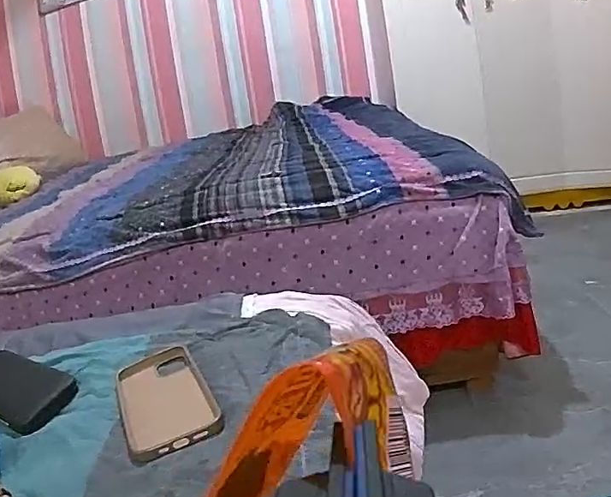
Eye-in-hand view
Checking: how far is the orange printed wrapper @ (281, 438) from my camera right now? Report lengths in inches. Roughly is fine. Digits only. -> 5
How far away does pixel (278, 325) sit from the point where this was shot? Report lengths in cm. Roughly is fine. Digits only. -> 50
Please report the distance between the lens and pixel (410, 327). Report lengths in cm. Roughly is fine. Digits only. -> 103
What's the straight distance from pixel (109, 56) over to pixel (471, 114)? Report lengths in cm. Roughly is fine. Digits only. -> 200
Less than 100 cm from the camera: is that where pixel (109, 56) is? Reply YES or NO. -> NO
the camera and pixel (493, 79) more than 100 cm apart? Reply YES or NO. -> YES
